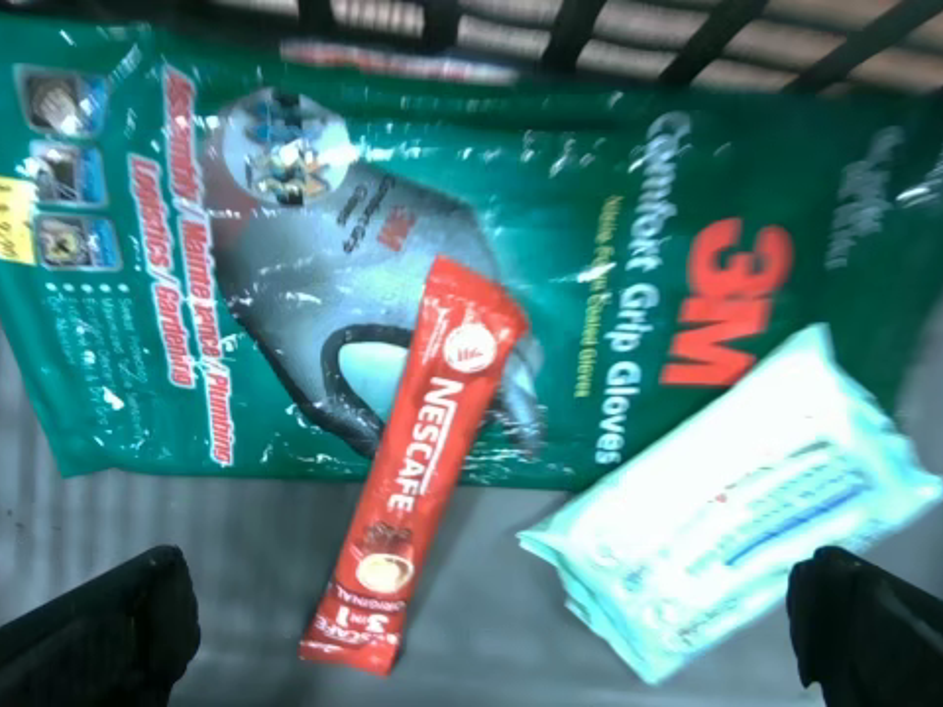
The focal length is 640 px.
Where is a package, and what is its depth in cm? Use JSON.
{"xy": [786, 474], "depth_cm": 19.8}
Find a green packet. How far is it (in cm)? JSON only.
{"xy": [219, 195], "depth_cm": 16.9}
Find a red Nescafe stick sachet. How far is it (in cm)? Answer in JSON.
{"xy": [472, 323], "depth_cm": 18.8}
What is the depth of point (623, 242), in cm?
18.6
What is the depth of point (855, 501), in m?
0.199
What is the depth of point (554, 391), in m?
0.203
